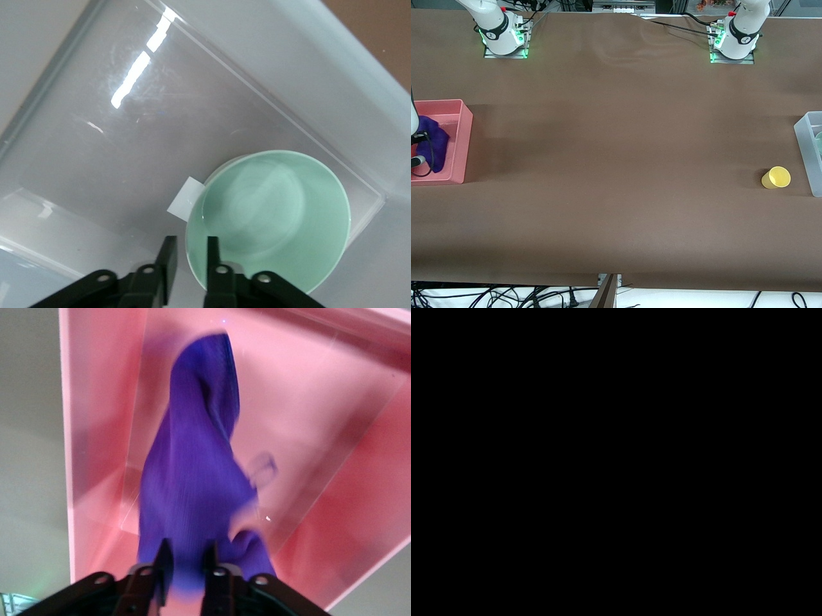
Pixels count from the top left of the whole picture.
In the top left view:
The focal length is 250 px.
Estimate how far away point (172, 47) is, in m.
0.176
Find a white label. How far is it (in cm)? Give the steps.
Location: (184, 199)
Opposite edges: (176, 216), (196, 180)
Size in pixels = √((196 - 176)² + (216 - 180)²) = 41 px
Real size ≈ 3.5 cm
Distance = focal length × real size / size in pixels = 250 × 3.5 / 41 = 21.3 cm
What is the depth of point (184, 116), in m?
0.188
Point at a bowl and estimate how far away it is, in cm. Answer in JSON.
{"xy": [276, 219], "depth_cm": 22.0}
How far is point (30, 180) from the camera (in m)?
0.183
